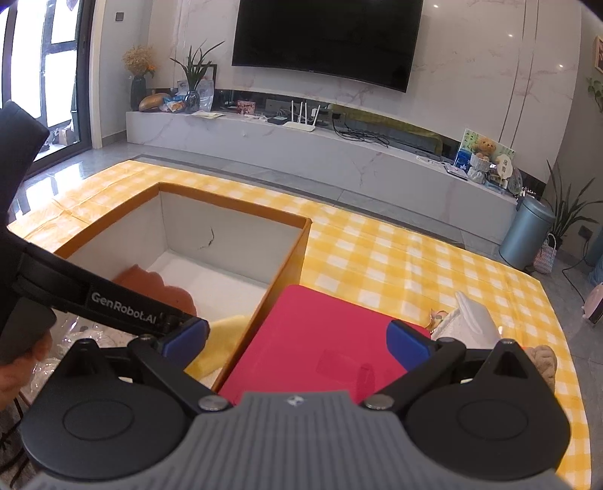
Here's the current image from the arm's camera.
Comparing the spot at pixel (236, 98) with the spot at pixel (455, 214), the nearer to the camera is the spot at pixel (455, 214).
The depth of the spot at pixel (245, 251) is 0.35 meters.
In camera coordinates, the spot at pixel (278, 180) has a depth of 1.71 meters.
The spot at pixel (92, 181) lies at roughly 0.57 meters from the camera.
